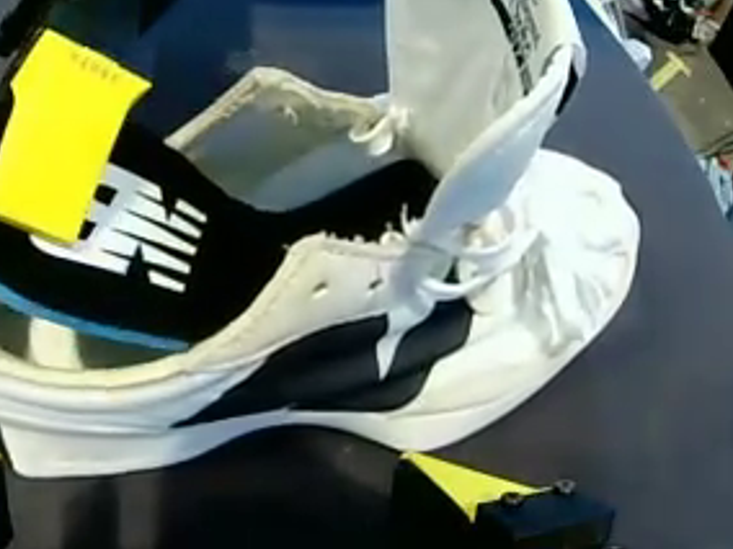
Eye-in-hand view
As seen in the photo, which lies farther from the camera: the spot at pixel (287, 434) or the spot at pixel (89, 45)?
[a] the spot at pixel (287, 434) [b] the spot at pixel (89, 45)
a
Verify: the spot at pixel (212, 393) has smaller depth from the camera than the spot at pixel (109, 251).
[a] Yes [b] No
b
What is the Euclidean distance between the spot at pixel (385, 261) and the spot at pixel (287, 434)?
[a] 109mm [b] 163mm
a
